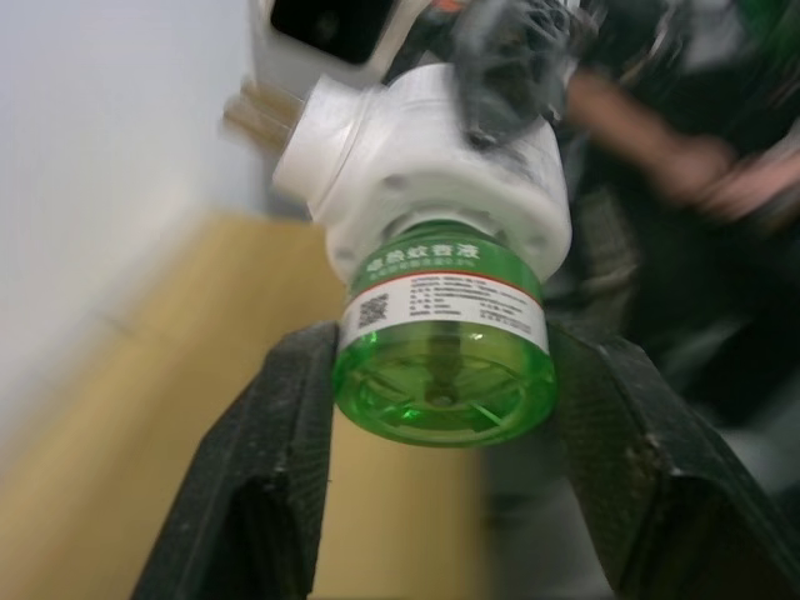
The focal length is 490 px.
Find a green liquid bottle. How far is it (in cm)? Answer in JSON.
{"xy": [445, 365], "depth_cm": 8.2}
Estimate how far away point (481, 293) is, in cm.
8.5
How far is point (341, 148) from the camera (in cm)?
10.8
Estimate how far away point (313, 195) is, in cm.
11.1
